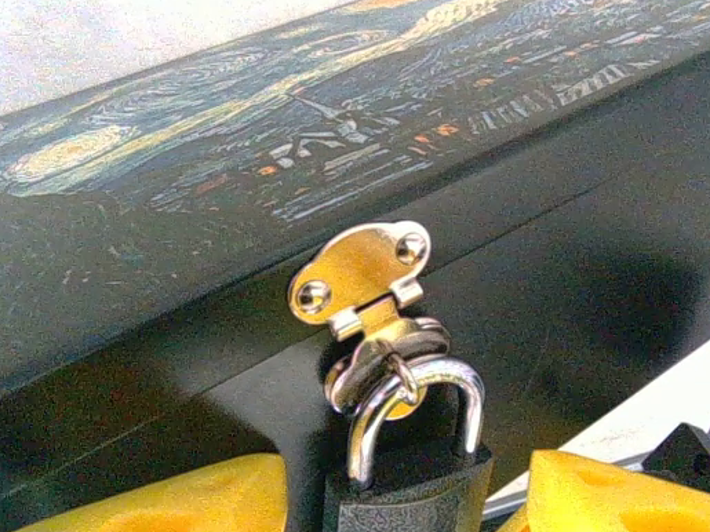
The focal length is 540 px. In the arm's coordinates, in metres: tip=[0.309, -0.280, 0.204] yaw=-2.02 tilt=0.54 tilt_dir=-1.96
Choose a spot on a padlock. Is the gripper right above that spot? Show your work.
Padlock: at (408, 521)
Going straight down, the gripper lands at: (404, 478)
Error right in the image ≈ -0.001 m
Error up in the image ≈ -0.007 m
Image right, in the arm's axes = (cos(yaw), sin(yaw)) = (cos(-2.02), sin(-2.02)) = (-0.434, -0.901)
Image up, in the arm's axes = (-sin(yaw), cos(yaw)) = (0.901, -0.434)
Move = error right · image right + error up · image up = -0.001 · (-0.434, -0.901) + (-0.007) · (0.901, -0.434) = (-0.006, 0.004) m
Target = tip + move = (0.309, -0.280) + (-0.006, 0.004) = (0.303, -0.276) m
Length of the move = √((-0.006)² + 0.004²) = 0.007 m
Lined up (within 0.02 m)? 0.007 < 0.02, so yes
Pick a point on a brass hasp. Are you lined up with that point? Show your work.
Brass hasp: at (360, 273)
Going straight down, the gripper lands at: (404, 478)
Error right in the image ≈ -0.005 m
Error up in the image ≈ 0.038 m
Image right, in the arm's axes = (cos(yaw), sin(yaw)) = (cos(-2.02), sin(-2.02)) = (-0.434, -0.901)
Image up, in the arm's axes = (-sin(yaw), cos(yaw)) = (0.901, -0.434)
Move = error right · image right + error up · image up = -0.005 · (-0.434, -0.901) + 0.038 · (0.901, -0.434) = (0.036, -0.012) m
Target = tip + move = (0.309, -0.280) + (0.036, -0.012) = (0.345, -0.292) m
Length of the move = √(0.036² + (-0.012)²) = 0.038 m
Lined up (within 0.02 m)? 0.038 ≥ 0.02, so no
